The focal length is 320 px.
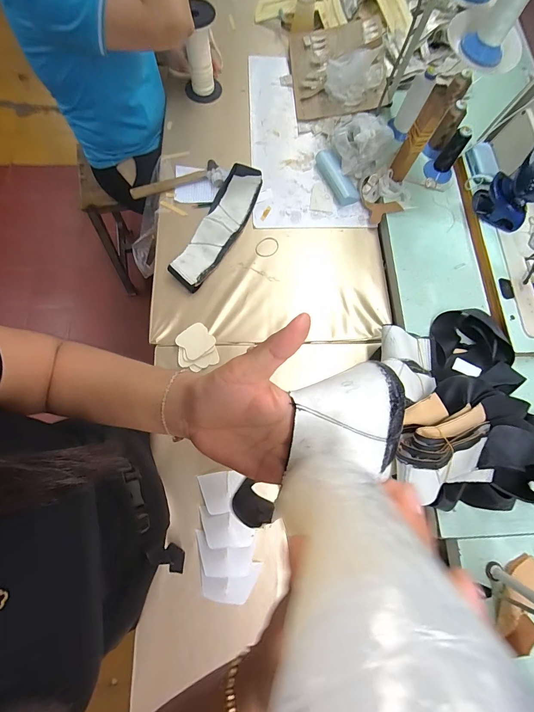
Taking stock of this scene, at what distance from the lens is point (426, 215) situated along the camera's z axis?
75.3cm

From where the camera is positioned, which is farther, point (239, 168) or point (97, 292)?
point (97, 292)

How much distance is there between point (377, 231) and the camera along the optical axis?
765 mm

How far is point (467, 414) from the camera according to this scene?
52.8 centimetres

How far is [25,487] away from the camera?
198 mm

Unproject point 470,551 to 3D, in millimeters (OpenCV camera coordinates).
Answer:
(377, 362, 590)

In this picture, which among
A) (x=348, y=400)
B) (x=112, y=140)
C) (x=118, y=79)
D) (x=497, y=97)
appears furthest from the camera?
(x=497, y=97)

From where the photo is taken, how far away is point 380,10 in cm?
86.4

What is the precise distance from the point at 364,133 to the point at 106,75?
0.55 metres

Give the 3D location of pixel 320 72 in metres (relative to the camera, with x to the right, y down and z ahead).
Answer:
(0.145, -0.764, 0.859)

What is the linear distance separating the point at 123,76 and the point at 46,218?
1.12 m

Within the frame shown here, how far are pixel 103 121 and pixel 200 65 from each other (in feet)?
0.88

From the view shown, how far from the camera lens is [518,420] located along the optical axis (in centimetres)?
56.1

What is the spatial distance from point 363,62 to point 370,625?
1.26 metres

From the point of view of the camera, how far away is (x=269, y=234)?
751 mm

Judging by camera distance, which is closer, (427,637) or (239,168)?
(427,637)

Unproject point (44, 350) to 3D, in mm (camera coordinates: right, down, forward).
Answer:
(-211, -6, 303)

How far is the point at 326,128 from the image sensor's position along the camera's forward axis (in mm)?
832

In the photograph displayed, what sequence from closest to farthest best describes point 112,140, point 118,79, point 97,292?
1. point 118,79
2. point 112,140
3. point 97,292

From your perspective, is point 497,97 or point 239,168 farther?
point 497,97

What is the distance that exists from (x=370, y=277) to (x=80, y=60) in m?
0.72

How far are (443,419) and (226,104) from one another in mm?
921

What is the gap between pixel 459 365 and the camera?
639mm
